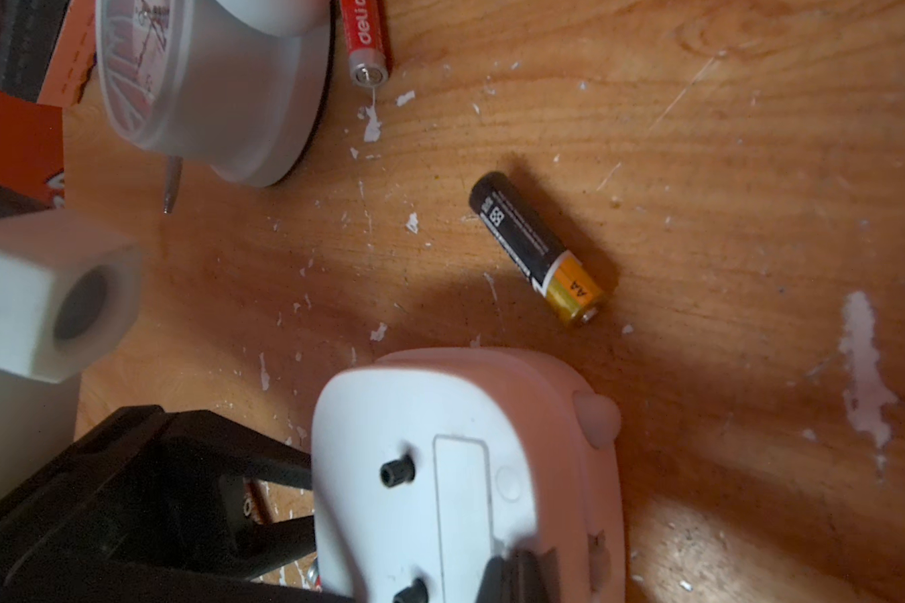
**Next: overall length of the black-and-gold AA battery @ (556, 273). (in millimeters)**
49 millimeters

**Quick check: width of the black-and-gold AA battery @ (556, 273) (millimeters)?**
12 millimeters

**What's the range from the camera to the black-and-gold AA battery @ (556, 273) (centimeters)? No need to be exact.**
12 centimeters

